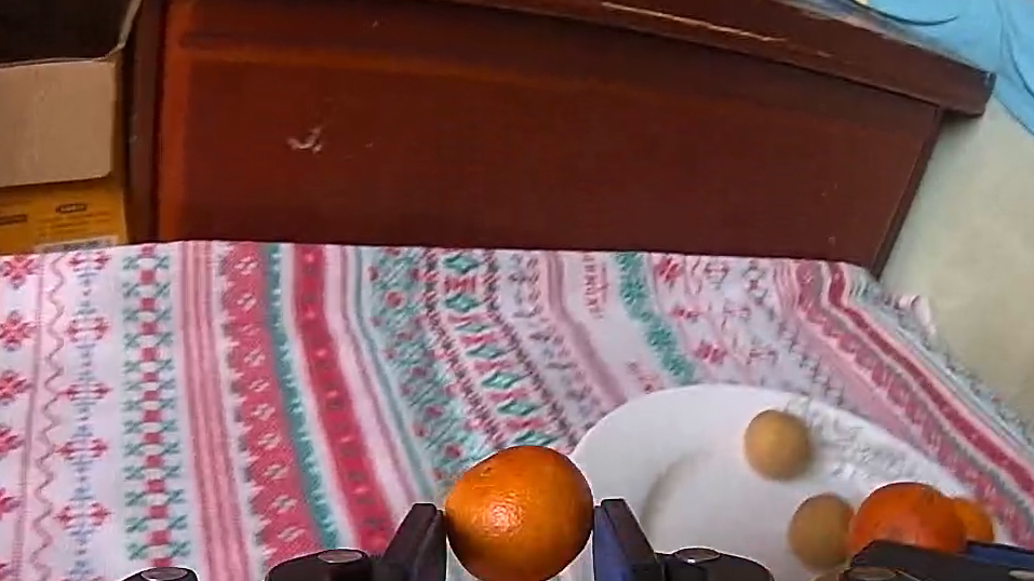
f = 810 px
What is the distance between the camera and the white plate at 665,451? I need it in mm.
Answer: Approx. 302 mm.
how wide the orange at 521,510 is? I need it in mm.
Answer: Approx. 29 mm.
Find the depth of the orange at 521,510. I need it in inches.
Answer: Approx. 6.0 in.
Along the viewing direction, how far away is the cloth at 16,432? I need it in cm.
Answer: Approx. 23.9 cm.
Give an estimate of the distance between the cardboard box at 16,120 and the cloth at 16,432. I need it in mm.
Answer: Approx. 227 mm.
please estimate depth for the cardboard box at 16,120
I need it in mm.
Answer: Approx. 371 mm.
